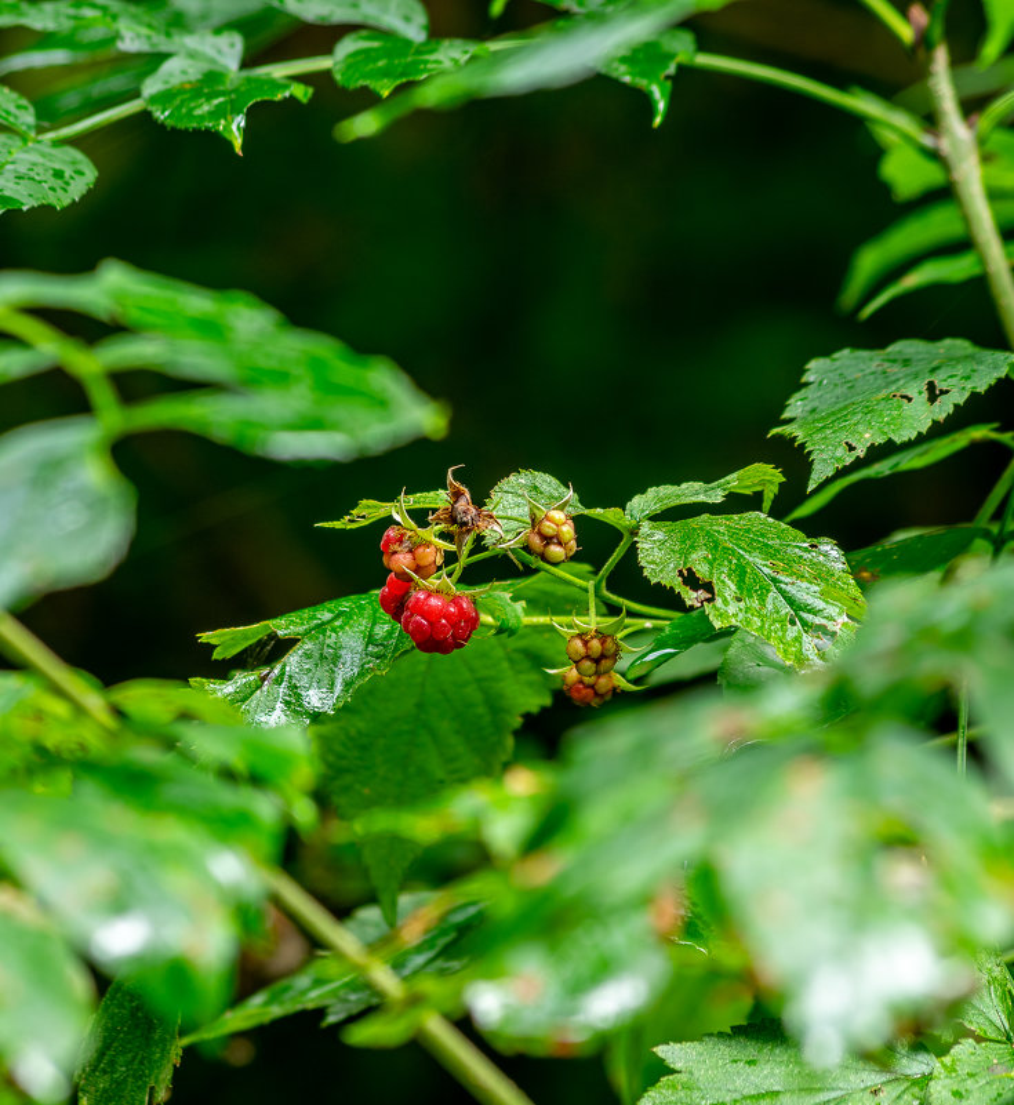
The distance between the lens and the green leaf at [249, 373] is 24 cm.
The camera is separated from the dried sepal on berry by 36 cm.
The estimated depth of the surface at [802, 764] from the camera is 22 cm.
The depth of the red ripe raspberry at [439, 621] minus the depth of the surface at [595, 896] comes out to 13 cm.
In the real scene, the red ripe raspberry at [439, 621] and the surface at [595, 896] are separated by 14 cm, point to point.
